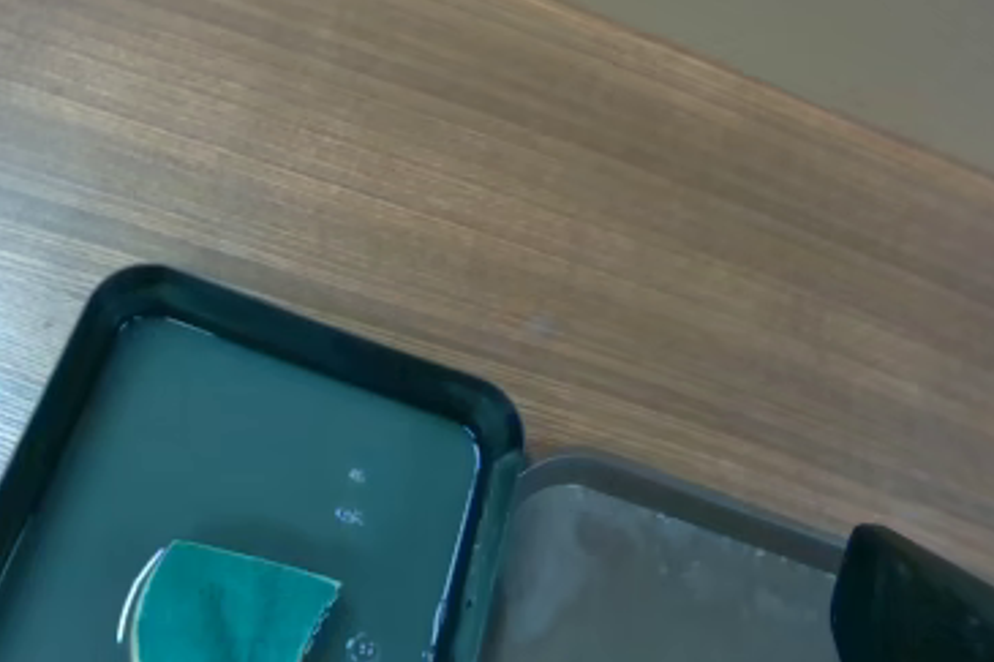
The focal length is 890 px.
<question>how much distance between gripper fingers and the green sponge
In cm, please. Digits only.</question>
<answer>25.8</answer>
